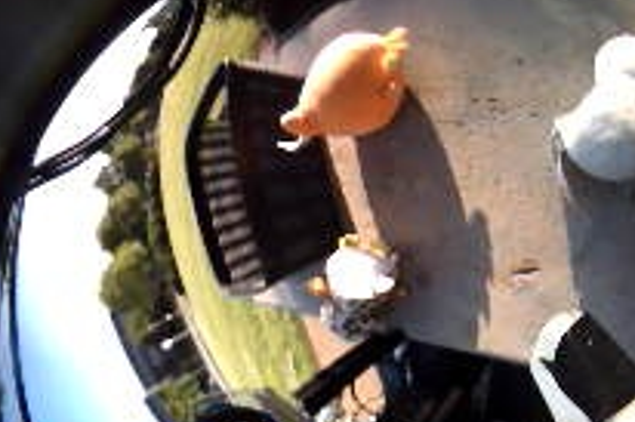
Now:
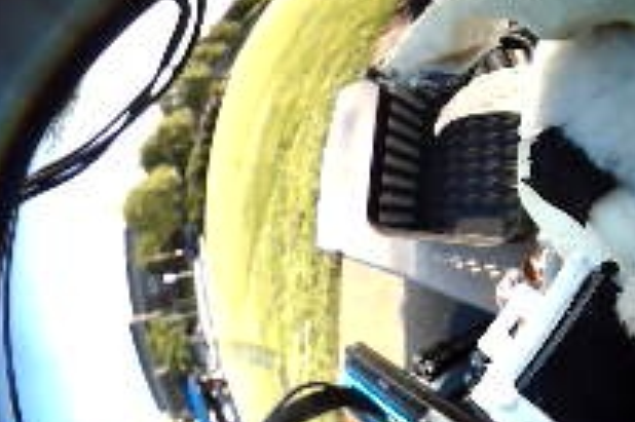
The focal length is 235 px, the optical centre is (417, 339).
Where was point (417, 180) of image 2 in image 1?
[258, 221]
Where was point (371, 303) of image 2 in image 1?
hidden
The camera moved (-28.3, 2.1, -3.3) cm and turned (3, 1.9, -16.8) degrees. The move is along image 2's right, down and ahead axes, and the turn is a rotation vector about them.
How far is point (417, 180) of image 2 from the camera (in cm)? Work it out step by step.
Same point in image 1: (258, 221)
Lens distortion: too large to triangulate
Depth by eye ≈ 46.7 cm
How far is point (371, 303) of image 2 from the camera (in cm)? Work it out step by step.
Same point in image 1: hidden, so can't triangulate
Depth by eye ≈ 151.6 cm
